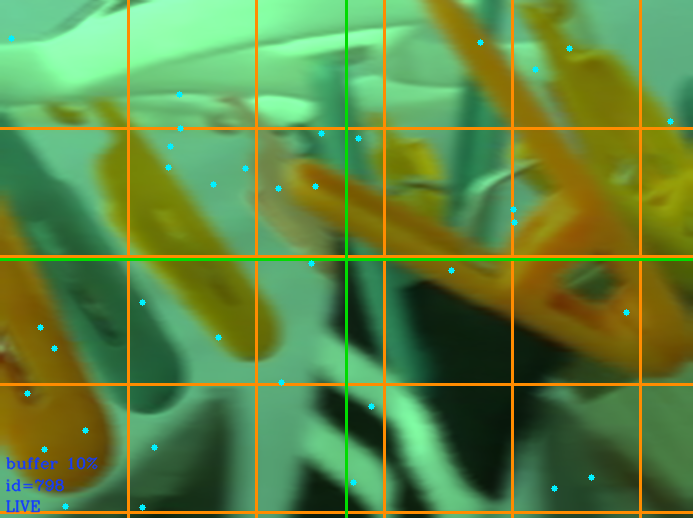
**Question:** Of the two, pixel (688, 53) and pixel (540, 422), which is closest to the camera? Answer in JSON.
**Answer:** {"result": "pixel (540, 422)"}

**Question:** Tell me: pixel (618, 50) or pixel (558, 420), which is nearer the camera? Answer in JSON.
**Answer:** {"result": "pixel (558, 420)"}

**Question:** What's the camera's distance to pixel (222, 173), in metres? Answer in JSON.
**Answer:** {"result_m": 0.487}

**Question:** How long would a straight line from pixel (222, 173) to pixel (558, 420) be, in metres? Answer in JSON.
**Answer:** {"result_m": 0.370}

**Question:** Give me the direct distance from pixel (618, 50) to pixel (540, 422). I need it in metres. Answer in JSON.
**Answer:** {"result_m": 0.389}

